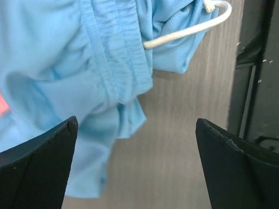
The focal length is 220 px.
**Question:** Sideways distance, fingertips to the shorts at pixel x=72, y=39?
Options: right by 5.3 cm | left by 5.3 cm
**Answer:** left by 5.3 cm

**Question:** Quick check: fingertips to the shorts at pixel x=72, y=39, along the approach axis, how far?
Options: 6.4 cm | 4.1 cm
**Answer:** 6.4 cm

